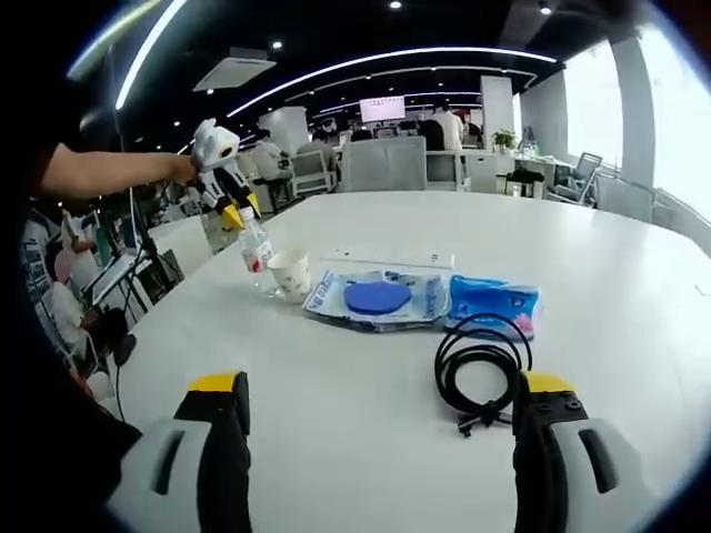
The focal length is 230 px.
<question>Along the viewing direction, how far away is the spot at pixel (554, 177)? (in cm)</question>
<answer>207.5 centimetres</answer>
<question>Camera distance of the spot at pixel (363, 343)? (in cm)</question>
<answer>32.3 centimetres</answer>
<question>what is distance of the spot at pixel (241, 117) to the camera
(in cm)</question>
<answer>426.7 centimetres</answer>
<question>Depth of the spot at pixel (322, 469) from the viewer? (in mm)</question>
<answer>173 millimetres</answer>
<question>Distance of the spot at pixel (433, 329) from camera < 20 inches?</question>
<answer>yes</answer>
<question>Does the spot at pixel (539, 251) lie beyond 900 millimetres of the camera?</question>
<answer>no</answer>
